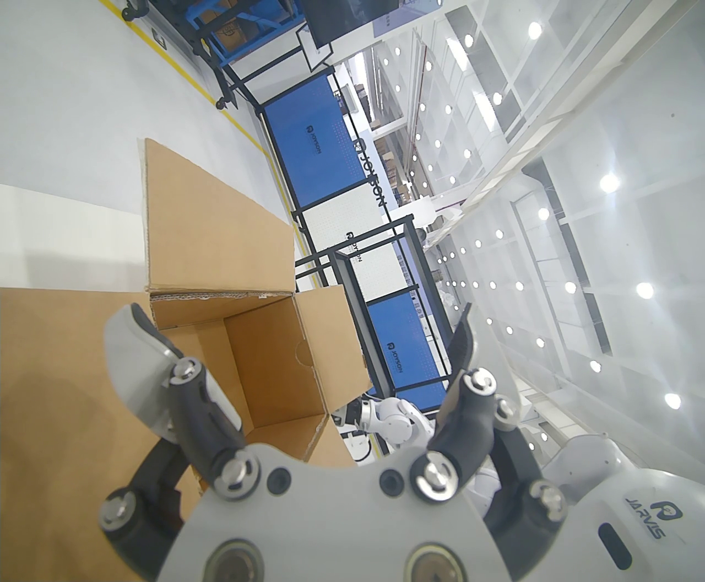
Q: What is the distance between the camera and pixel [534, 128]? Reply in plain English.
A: I'd estimate 3.44 m.
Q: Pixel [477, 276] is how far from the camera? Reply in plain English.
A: 5.88 m, roughly.
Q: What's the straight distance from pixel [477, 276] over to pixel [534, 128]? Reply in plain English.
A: I get 3.11 m.
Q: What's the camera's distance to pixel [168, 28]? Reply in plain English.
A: Close to 1.85 m.
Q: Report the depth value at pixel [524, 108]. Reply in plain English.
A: Its depth is about 3.60 m.
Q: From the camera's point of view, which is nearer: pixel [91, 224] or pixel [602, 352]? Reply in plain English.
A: Pixel [91, 224] is in front.
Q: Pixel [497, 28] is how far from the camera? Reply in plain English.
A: I'd estimate 3.27 m.
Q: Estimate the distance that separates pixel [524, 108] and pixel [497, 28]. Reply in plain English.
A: approx 1.13 m
